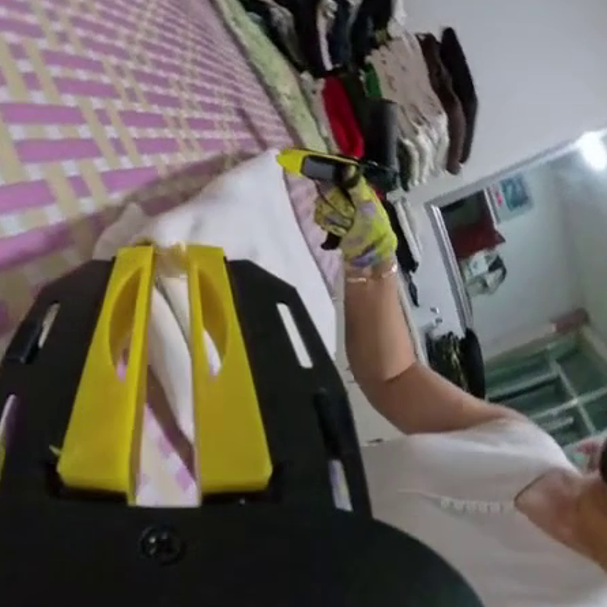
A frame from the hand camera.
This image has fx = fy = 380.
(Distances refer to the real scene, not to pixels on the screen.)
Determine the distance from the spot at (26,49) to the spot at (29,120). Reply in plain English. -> 6.2 centimeters
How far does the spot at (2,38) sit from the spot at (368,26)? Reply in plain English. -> Estimated: 115.2 centimeters.
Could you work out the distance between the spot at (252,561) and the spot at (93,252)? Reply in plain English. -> About 17.6 centimeters, straight-line.
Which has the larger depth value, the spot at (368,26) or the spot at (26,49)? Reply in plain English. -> Farther: the spot at (368,26)
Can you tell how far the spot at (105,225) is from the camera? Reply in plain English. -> I'd estimate 19.1 centimeters.
